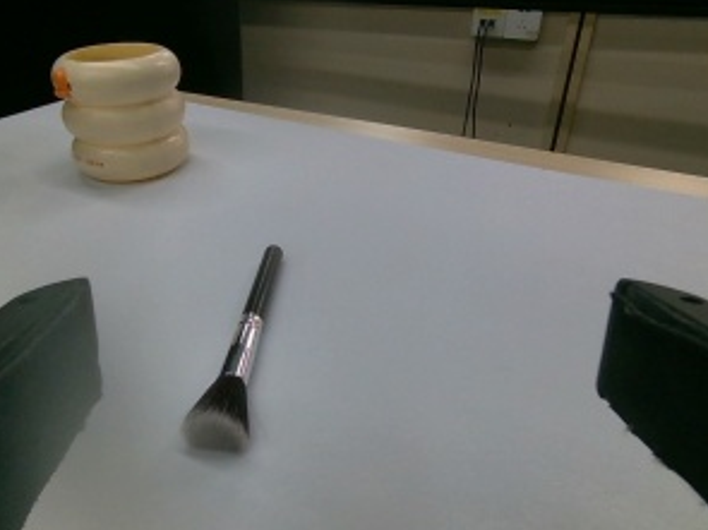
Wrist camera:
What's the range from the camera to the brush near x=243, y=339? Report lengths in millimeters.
250 mm
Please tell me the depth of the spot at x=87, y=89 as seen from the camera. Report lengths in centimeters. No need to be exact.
37 cm
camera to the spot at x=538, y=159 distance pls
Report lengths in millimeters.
528 mm
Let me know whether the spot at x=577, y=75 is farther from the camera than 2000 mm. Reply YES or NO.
NO
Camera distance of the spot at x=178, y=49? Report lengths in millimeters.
1304 mm
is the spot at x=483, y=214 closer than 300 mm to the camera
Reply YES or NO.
NO
